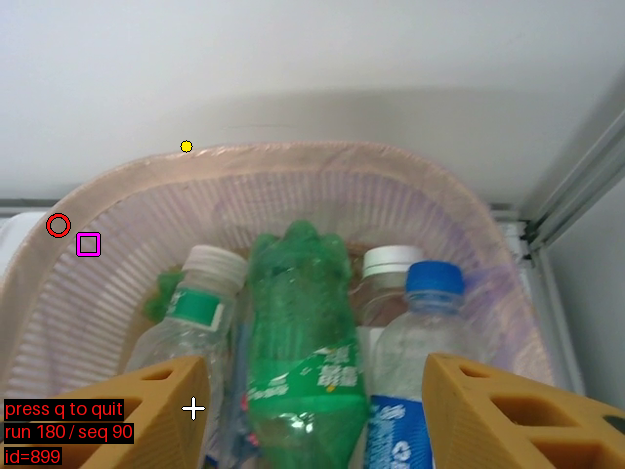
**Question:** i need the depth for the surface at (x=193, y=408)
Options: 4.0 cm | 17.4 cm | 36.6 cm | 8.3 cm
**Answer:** 8.3 cm

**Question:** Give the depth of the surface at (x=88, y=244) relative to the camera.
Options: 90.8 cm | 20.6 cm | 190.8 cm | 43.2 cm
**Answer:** 20.6 cm

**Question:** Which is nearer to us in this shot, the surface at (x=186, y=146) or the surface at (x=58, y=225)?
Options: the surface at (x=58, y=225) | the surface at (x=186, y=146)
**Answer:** the surface at (x=58, y=225)

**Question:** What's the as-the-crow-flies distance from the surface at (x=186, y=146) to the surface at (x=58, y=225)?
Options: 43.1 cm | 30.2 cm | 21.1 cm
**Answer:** 30.2 cm

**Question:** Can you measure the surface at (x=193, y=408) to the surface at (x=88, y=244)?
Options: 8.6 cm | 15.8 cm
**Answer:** 15.8 cm

